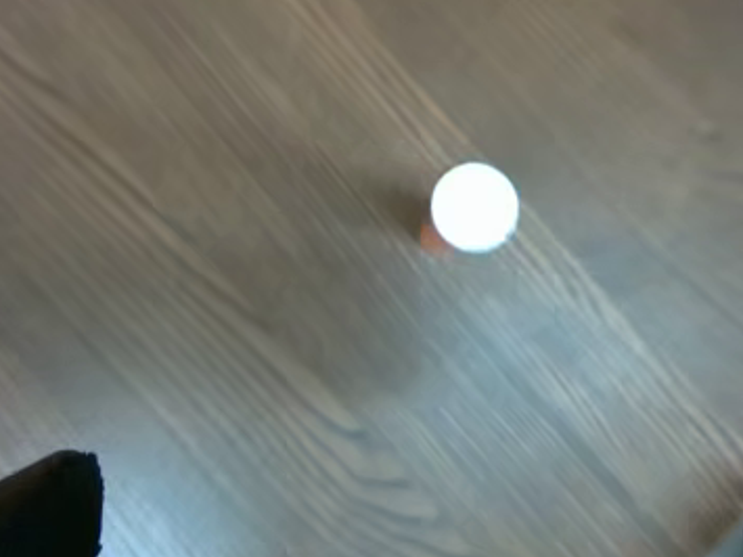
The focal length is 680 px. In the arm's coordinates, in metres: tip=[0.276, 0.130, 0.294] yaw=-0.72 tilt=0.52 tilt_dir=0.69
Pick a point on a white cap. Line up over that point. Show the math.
White cap: pixel (474, 204)
Going straight down, the gripper lands at: (374, 339)
Gap right in the image ≈ 0.036 m
Gap up in the image ≈ 0.062 m
Image right, in the arm's axes = (cos(yaw), sin(yaw)) = (cos(-0.72), sin(-0.72)) = (0.752, -0.659)
Image up, in the arm's axes = (-sin(yaw), cos(yaw)) = (0.659, 0.752)
Move = gap right * image right + gap up * image up = 0.036 * (0.752, -0.659) + 0.062 * (0.659, 0.752) = (0.068, 0.023) m
Target = tip + move = (0.276, 0.130) + (0.068, 0.023) = (0.344, 0.153) m
Length of the move = sqrt(0.068^2 + 0.023^2) = 0.072 m
Already lined up (within 0.02 m)? 0.072 >= 0.02, so no
